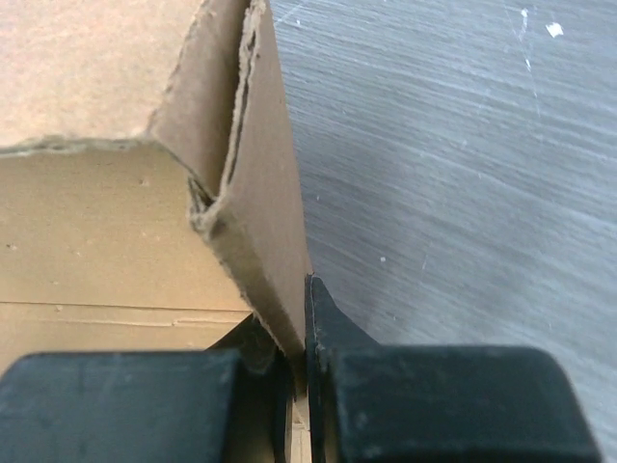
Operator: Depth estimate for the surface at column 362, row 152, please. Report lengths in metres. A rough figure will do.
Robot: 0.23 m.
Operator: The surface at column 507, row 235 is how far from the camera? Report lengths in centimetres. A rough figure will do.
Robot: 20 cm.
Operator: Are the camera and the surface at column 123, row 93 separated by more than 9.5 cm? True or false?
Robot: False.
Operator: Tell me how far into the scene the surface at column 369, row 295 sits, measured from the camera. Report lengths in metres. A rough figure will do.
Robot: 0.21 m.
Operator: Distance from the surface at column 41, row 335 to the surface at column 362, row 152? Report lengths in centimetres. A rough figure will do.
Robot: 22 cm.
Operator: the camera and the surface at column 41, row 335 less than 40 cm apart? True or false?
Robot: True.
